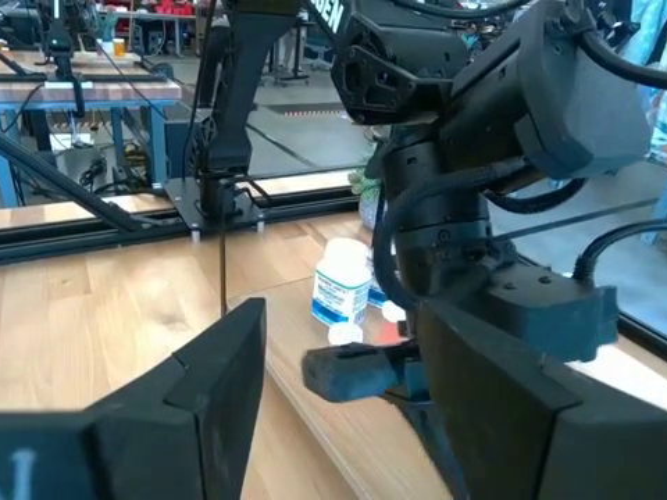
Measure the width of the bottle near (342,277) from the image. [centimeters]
5.3
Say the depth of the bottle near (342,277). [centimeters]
42.3
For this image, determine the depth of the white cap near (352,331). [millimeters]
436
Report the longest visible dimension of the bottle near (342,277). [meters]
0.082
